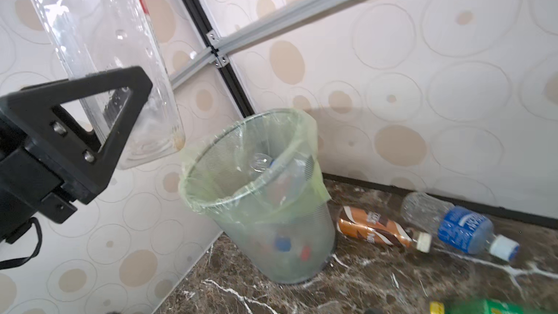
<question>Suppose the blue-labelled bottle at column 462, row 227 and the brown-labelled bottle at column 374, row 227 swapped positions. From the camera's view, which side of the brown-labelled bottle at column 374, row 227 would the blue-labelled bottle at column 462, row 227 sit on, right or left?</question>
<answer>left</answer>
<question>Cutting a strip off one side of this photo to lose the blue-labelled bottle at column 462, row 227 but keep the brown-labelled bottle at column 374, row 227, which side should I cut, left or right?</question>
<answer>right</answer>
